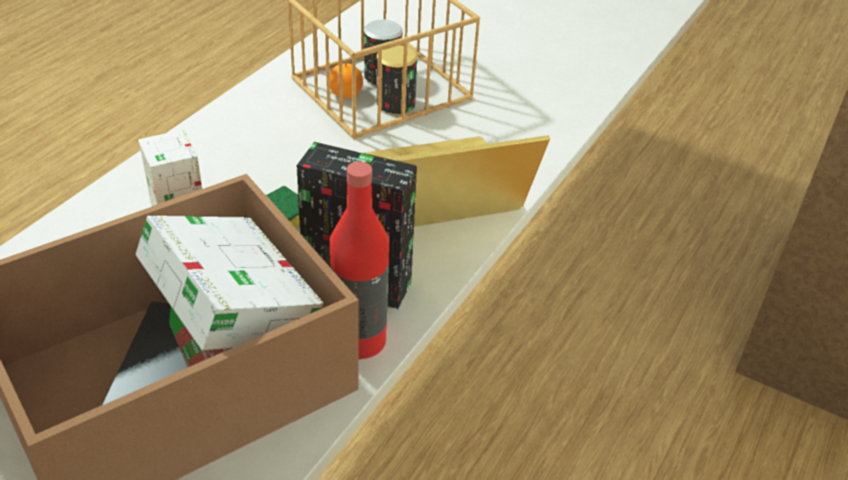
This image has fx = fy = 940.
camera-to-box @ (223,278) distance: 1.1 m
the can @ (395,80) → the bottle @ (363,259) length: 0.6 m
farther from camera (the can @ (395,80) vs the bottle @ (363,259)): the can
the spot at pixel (262,268) camera depth: 1.2 m
lens-to-spot at pixel (410,201) distance: 1.3 m
measured depth of the spot at pixel (295,73): 1.8 m
direct distance the box @ (223,278)–the spot at pixel (448,382): 1.2 m
